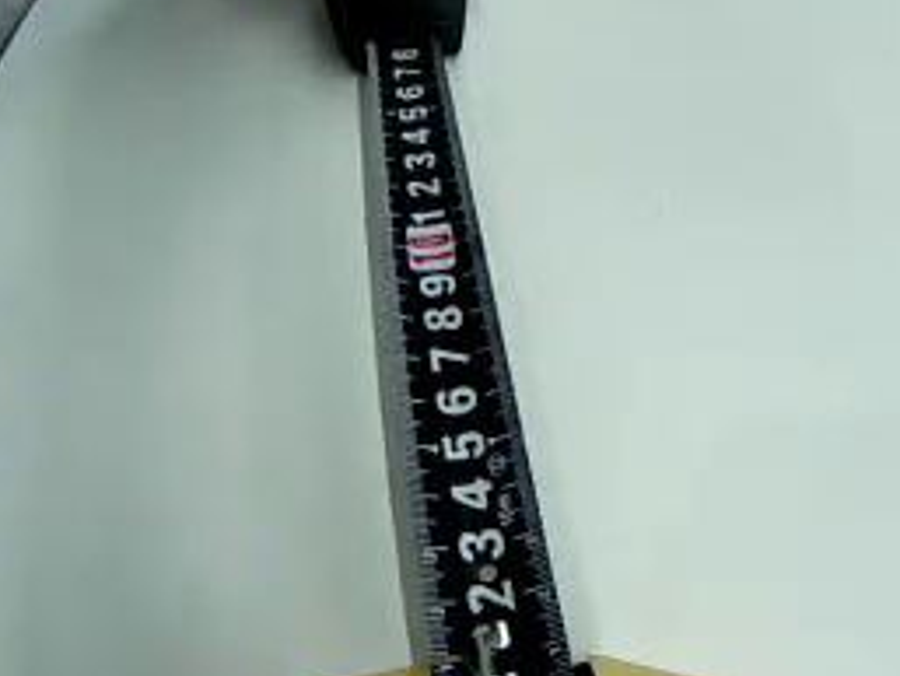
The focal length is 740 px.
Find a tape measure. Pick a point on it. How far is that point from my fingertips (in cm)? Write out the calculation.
Where the fingertips would meet: at (511, 661), depth: about 12.5 cm
Tape measure: at (474, 537), depth: about 12.8 cm
Ahead = object depth - fingertip depth = 12.8 - 12.5 = 0.3 cm
Right of the fingertips: about -0.7 cm
Down from the fingertips: about -2.3 cm
Distance = sqrt(ahead^2 + right^2 + down^2) = sqrt(0.3^2 + (-0.7)^2 + (-2.3)^2) = 2.4 cm
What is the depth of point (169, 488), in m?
0.150
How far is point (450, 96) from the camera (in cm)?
20.1
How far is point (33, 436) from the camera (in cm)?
15.8
